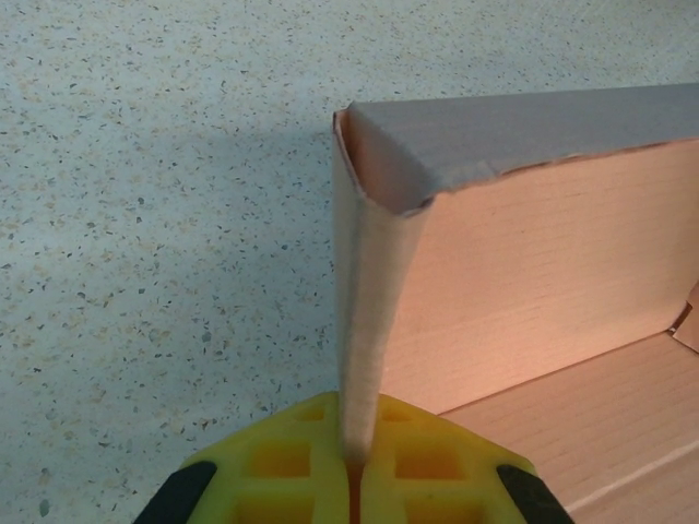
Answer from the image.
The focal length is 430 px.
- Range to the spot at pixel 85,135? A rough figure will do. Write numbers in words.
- twenty-four centimetres
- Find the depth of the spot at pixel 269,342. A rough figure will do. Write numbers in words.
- twenty-one centimetres
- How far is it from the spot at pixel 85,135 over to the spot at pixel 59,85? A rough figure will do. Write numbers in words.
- four centimetres
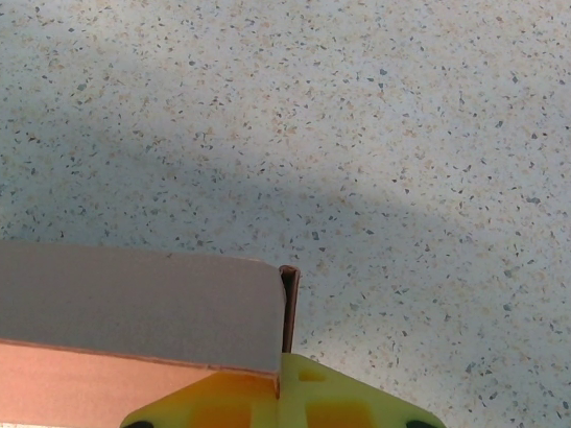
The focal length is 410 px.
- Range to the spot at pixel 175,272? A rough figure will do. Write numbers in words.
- ten centimetres
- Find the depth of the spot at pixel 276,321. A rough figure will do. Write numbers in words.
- nine centimetres
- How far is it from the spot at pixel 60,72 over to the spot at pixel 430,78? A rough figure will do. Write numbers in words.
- twenty-one centimetres
